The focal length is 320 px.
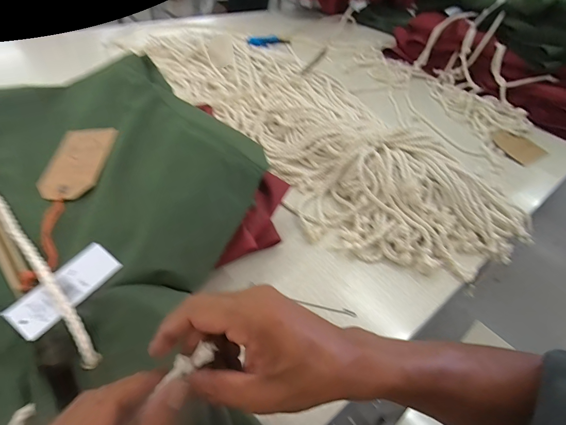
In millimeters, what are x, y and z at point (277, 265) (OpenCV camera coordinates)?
(-8, 70, 419)

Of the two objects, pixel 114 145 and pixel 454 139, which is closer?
pixel 114 145

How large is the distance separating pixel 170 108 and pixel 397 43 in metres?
0.90

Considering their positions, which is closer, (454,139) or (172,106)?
(172,106)

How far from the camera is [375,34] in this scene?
1.12 meters

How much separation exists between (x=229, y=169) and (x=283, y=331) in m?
0.20

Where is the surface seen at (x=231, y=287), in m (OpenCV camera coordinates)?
(-0.063, 0.092, 0.391)

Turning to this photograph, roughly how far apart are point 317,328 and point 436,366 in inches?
4.26

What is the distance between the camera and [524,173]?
25.49 inches

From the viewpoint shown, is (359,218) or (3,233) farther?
(359,218)

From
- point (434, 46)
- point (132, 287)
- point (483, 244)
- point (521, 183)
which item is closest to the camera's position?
point (132, 287)

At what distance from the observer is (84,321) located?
0.874 feet

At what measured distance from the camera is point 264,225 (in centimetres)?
42.0

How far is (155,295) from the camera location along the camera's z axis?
29.5 cm

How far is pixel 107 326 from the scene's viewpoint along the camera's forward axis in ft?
0.90

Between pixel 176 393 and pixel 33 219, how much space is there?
0.751 ft

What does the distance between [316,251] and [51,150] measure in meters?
0.34

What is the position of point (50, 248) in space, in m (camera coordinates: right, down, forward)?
(-0.208, 0.032, 0.286)

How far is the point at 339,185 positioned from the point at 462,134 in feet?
1.31

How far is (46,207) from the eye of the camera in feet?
1.04

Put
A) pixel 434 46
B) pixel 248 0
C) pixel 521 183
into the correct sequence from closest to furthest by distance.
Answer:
pixel 521 183
pixel 434 46
pixel 248 0

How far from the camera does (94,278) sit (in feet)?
0.92

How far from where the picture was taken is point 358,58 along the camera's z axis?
1006 mm
